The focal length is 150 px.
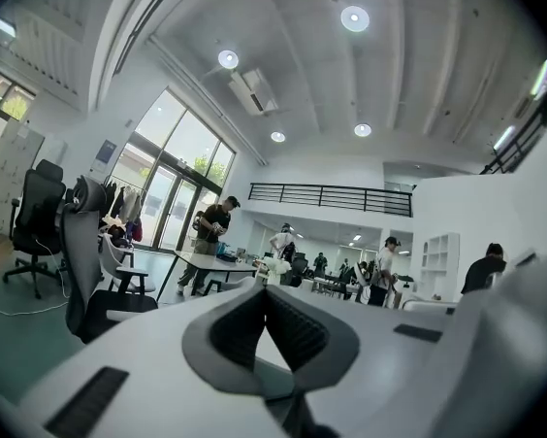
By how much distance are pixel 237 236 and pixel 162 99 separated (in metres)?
5.542

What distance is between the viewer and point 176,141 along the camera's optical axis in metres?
3.458

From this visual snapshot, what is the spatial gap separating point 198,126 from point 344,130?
17.831 ft

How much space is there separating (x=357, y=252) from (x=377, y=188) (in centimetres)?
420.4

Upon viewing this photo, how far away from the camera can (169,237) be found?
3771 millimetres

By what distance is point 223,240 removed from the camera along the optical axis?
5.395 m

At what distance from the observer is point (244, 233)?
6579 mm

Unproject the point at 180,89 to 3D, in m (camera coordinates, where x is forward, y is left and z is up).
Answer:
(2.842, 2.587, 3.709)

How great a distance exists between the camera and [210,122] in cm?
410.8

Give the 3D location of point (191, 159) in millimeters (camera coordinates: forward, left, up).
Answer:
(4060, 2606, 1899)

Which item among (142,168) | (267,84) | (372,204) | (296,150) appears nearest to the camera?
(142,168)

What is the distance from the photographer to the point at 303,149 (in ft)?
19.340

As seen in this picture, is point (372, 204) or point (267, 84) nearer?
point (267, 84)

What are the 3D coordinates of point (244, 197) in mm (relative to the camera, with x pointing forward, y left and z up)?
(6234, 1240, 930)

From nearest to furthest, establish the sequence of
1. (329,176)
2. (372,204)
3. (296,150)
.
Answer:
(372,204) → (329,176) → (296,150)

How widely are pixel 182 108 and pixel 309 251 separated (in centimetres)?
833.3

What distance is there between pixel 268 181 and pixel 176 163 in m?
3.690

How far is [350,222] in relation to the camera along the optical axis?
14.157 feet

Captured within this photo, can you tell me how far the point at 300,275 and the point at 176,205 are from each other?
397.6cm

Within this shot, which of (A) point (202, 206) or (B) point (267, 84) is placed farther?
(A) point (202, 206)

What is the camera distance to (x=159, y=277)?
217.3cm

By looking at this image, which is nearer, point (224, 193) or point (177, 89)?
point (177, 89)

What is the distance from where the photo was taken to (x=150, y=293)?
155.2 centimetres
